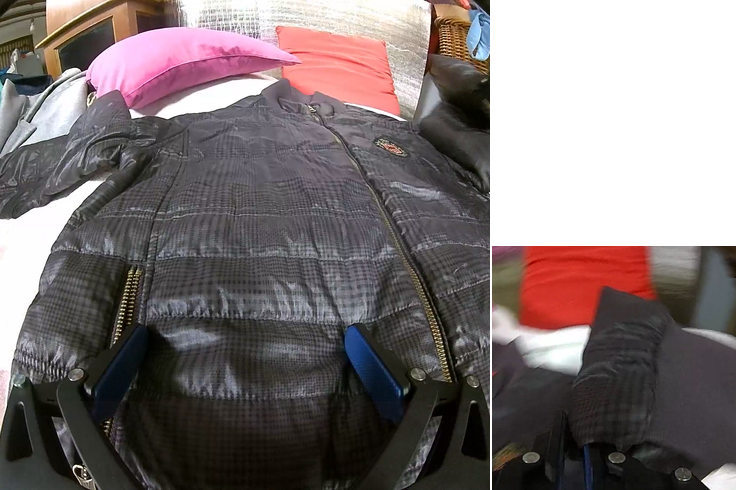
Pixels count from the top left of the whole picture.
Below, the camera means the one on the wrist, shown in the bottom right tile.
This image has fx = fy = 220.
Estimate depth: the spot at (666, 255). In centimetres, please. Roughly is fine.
about 67 cm
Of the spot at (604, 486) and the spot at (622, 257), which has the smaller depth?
the spot at (604, 486)
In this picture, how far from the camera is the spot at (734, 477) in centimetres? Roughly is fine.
about 26 cm
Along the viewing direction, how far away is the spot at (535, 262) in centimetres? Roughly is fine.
about 57 cm
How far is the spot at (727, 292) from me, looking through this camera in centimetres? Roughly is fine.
about 79 cm
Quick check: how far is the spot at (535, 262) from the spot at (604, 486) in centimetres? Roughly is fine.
about 66 cm
